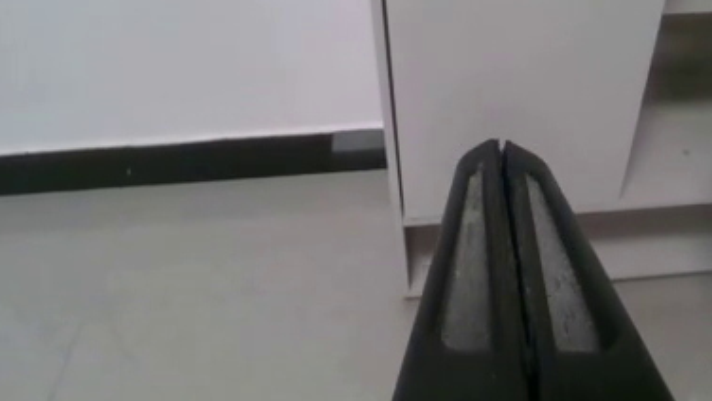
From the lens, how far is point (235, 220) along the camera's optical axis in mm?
833

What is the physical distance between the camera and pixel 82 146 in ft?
2.83

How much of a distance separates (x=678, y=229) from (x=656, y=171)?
0.412 feet

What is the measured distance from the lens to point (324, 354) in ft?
2.25

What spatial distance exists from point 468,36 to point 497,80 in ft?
0.16

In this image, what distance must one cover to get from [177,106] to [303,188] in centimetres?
19.0

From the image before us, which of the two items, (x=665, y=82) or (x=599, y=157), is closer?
(x=599, y=157)

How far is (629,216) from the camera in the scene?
2.412 feet

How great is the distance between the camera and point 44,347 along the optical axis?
29.06 inches

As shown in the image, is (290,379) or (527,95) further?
(290,379)

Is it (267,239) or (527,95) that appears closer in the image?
(527,95)

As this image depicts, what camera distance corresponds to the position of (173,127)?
2.766 feet

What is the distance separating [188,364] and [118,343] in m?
0.09

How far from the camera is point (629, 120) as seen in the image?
0.54 meters

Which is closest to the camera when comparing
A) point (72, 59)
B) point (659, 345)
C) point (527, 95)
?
point (527, 95)

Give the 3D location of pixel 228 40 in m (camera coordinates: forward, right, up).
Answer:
(0.763, -0.151, 0.192)

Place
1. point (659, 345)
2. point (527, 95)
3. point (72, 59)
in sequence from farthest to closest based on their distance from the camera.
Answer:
point (72, 59), point (659, 345), point (527, 95)

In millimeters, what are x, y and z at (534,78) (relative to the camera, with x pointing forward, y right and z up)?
(511, 153, 105)

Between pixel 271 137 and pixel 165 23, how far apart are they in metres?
0.19

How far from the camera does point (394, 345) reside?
0.68m

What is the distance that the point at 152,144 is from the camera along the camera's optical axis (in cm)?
85.4

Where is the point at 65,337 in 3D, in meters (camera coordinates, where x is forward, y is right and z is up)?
(0.742, -0.322, -0.154)

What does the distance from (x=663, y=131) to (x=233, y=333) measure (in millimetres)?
552
